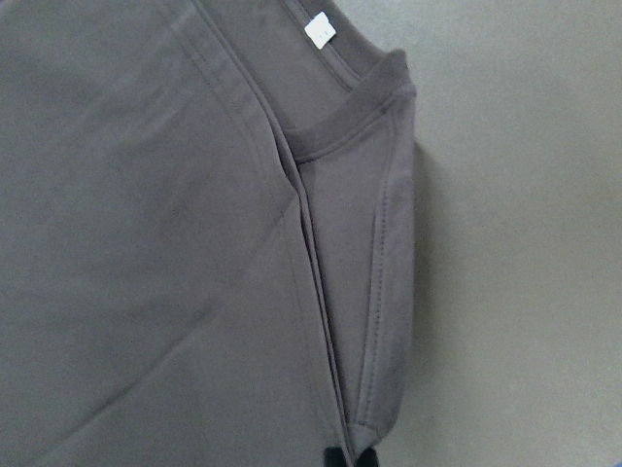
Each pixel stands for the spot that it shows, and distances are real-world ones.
Point [329, 80] and point [130, 229] are 154 millimetres apart.
From the viewpoint of this photo, point [570, 79] is 226 millimetres away.
In camera coordinates, point [562, 429] has a depth of 222 millimetres.
Relative to the camera, point [522, 133] sits at a depth of 230 millimetres.
The scene depth at point [130, 229] is 285 millimetres.
Looking through the camera, point [329, 80] is about 256 millimetres away.
